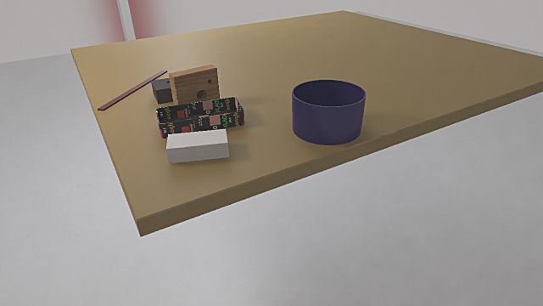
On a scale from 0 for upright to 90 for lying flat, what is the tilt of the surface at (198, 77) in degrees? 0 degrees
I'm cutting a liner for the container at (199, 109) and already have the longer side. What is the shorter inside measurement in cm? 6.9 cm
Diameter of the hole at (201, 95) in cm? 2.2 cm
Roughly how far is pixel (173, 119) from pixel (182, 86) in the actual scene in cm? 6.6 cm
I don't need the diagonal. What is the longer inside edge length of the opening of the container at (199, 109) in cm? 14.9 cm
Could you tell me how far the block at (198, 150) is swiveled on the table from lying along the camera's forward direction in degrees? 81 degrees
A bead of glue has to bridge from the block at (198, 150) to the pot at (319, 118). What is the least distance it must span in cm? 11.9 cm
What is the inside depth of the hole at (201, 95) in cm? 1.4 cm
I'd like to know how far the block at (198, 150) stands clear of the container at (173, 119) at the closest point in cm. 4.0 cm
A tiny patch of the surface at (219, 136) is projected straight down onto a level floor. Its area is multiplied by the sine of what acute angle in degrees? 90 degrees
